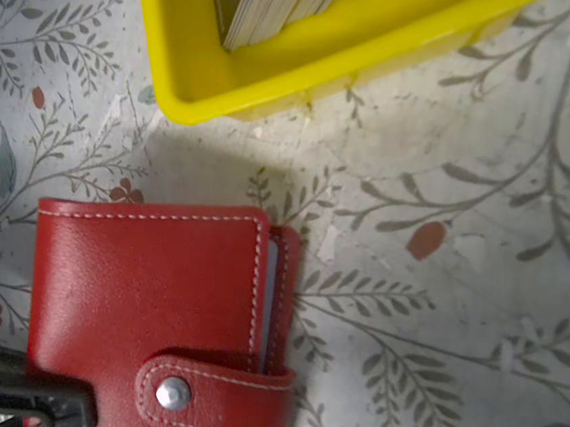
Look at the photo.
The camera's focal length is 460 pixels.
does the spot at pixel 287,227 sit closer to the lens than the spot at pixel 230,331 does no
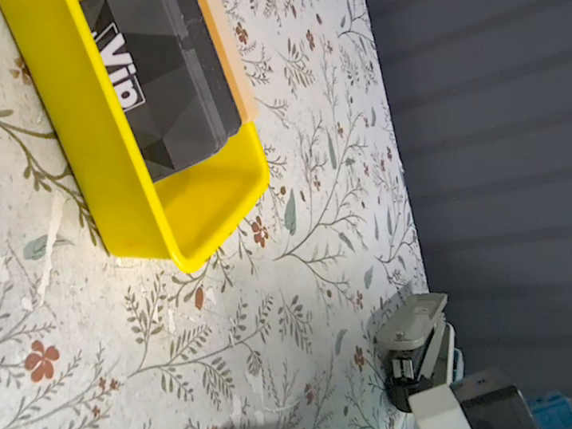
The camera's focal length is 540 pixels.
does the spot at pixel 549,249 sit closer to the lens than the spot at pixel 199,260 does no
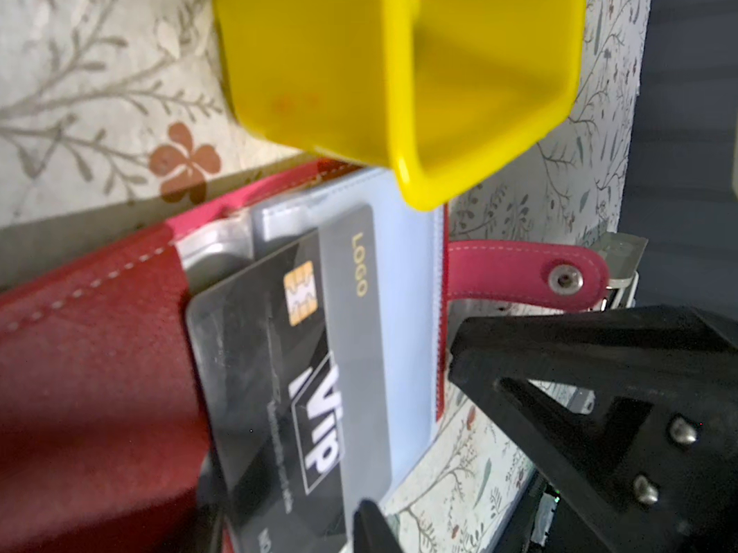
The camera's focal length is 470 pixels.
does the spot at pixel 714,111 sit closer to the lens than the spot at pixel 374,2 does no
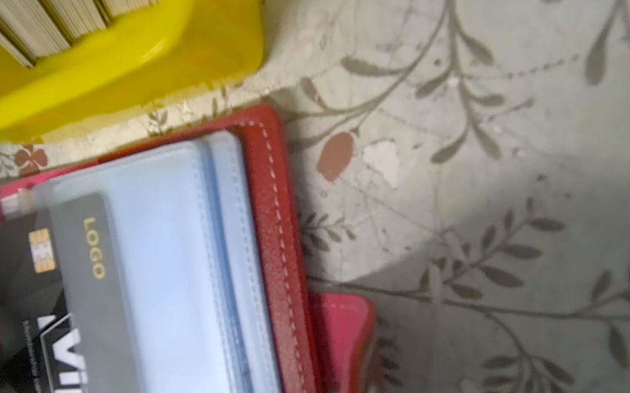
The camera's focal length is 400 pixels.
does the spot at pixel 536,111 sit closer to the lens than the spot at pixel 100,365 does yes
